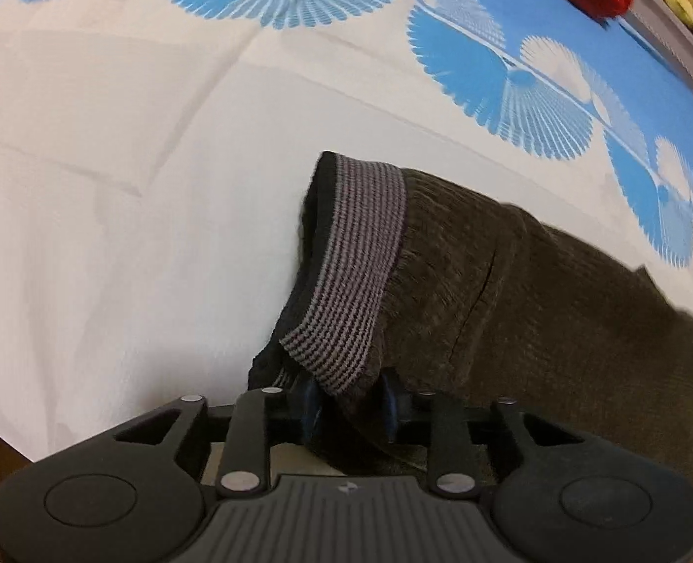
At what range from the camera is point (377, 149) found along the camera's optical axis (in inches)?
10.58

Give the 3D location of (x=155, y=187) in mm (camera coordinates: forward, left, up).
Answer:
(218, 129, 64)

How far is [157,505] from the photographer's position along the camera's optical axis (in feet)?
0.16

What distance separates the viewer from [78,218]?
200 mm

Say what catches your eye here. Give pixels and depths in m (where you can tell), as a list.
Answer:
- brown pants [532, 312]
- blue-patterned sheet [113, 178]: 0.213 m

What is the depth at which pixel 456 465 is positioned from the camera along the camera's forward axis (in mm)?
64

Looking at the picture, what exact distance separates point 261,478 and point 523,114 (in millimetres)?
404

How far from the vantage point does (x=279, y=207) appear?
0.24 m

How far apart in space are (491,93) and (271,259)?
0.944 ft

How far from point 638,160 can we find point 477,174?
34.5 centimetres

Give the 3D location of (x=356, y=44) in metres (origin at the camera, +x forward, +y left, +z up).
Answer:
(0.296, -0.009, 0.224)

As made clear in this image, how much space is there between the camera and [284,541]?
45 millimetres

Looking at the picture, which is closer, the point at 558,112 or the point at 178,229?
the point at 178,229

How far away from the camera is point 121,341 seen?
191mm

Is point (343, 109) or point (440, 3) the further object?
point (440, 3)

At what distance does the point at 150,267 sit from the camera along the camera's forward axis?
206 millimetres

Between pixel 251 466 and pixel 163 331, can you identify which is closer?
pixel 251 466
